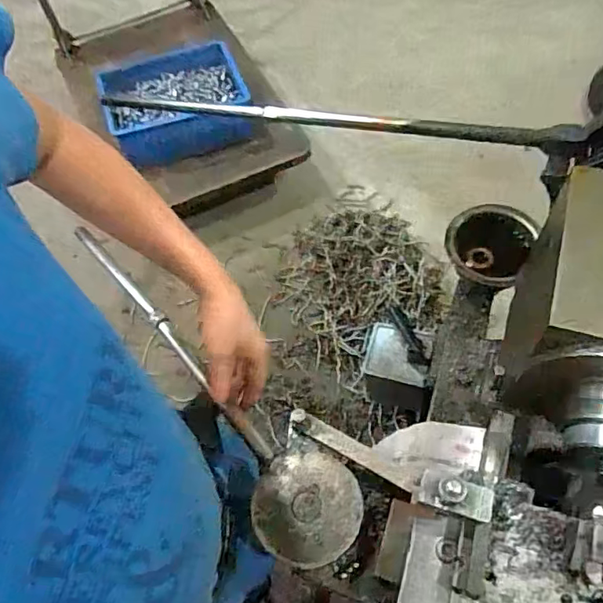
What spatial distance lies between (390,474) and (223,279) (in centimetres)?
23.7

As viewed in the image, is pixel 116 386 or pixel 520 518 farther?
pixel 520 518

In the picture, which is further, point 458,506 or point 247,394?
point 247,394

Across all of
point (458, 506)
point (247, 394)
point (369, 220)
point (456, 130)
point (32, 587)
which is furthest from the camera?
point (369, 220)

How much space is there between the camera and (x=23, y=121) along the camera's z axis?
37.4 cm

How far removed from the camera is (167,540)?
33.7cm

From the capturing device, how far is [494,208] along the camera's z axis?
78.5 centimetres

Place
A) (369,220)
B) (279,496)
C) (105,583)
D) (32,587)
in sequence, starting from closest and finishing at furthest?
(32,587)
(105,583)
(279,496)
(369,220)

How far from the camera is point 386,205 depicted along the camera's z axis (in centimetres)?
173.6

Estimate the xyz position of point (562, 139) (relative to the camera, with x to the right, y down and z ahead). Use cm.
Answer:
(29.2, -18.1, 60.5)

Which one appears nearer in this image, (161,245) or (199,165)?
(161,245)

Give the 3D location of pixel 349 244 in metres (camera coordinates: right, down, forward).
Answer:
(0.144, -0.171, 1.621)

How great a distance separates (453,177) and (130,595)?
179.6cm

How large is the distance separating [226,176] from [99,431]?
1.51 m

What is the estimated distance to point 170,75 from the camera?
67.86 inches

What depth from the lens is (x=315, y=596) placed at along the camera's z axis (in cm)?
117.3

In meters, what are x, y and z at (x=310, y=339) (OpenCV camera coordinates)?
(0.026, 0.114, 1.563)

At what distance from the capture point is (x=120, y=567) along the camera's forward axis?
298 mm

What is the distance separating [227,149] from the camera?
169.6cm

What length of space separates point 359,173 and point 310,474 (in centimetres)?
167.8

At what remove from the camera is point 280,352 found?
156.5 centimetres

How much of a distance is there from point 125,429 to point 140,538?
0.231 ft

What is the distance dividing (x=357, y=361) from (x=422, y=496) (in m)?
1.09
